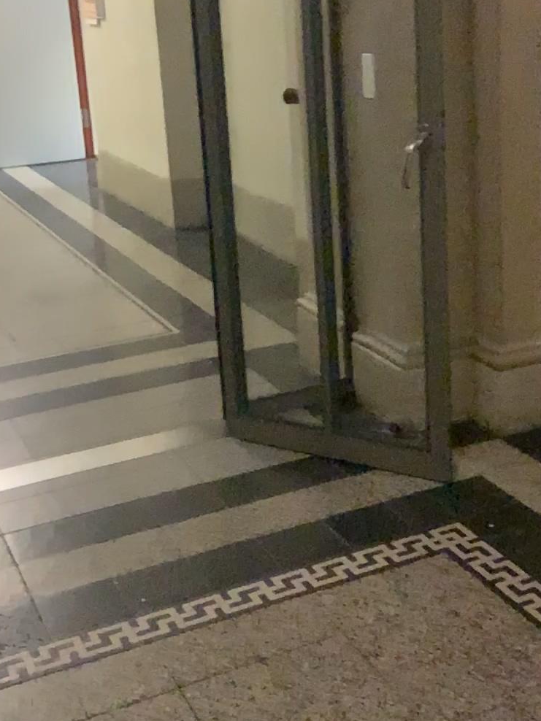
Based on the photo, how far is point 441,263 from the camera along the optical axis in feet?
10.7

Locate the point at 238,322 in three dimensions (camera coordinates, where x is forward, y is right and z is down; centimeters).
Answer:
(492, -13, -16)

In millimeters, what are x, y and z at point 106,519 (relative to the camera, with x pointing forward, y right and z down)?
(3390, -461, 449)

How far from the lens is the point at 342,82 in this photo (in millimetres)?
3848

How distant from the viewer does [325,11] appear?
12.5 ft

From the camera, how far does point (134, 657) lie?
2.74m

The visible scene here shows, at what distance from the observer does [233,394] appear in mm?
3998

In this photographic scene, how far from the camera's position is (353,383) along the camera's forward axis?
13.5 ft

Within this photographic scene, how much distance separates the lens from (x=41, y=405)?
4273mm

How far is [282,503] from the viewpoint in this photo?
343 cm

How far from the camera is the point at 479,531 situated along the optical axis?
126 inches
